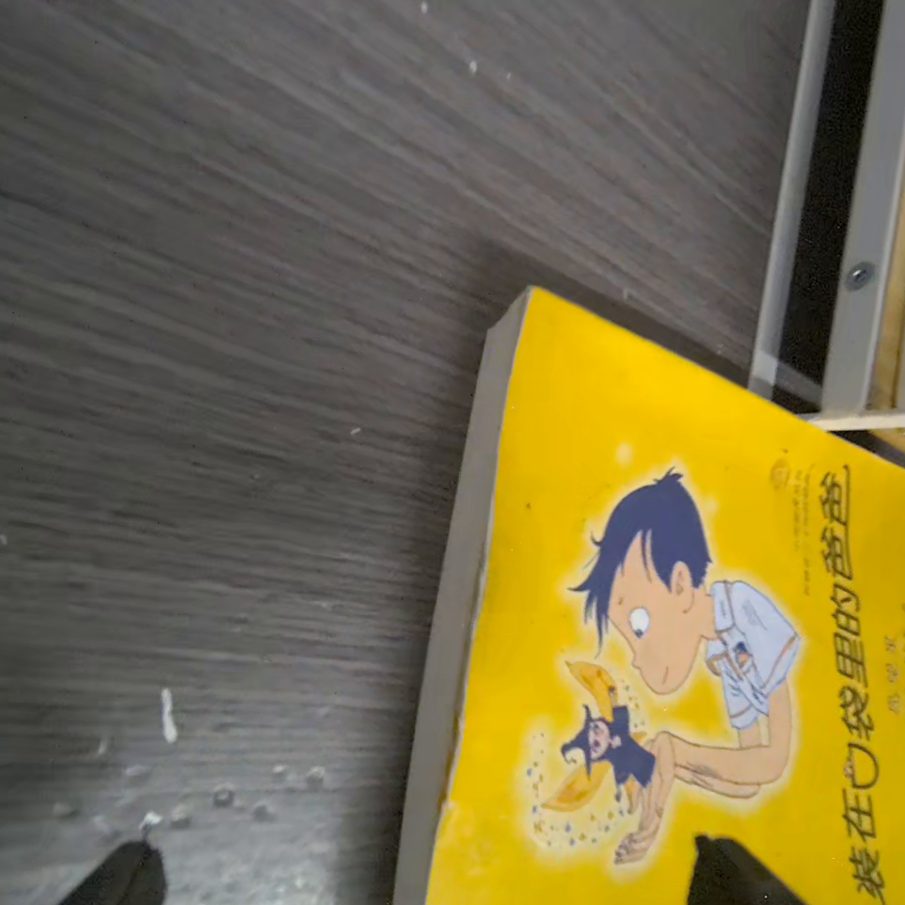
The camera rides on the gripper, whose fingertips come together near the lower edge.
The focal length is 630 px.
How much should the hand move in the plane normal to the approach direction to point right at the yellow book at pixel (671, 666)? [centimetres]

In the end effector's frame, pointing the fingers straight at the yellow book at pixel (671, 666) calls for a shift of 6.9cm right and 2.2cm down.

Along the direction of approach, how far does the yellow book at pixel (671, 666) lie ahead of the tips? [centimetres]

The axial distance from the jaws to the yellow book at pixel (671, 666) is 7.4cm.

